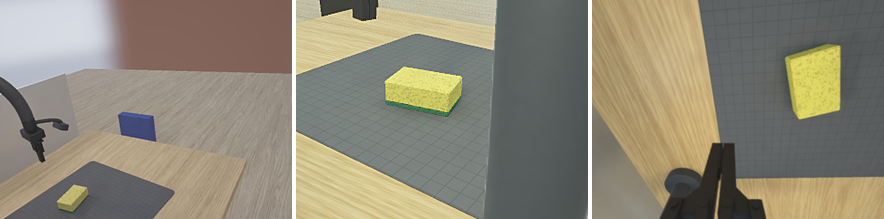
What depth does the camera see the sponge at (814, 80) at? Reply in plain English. Close to 20.0cm.
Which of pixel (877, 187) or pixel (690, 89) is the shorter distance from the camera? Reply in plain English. It's pixel (690, 89).
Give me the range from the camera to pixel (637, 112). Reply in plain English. Roughly 28.1cm.
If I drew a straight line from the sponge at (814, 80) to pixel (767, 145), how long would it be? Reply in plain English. The distance is about 16.0cm.
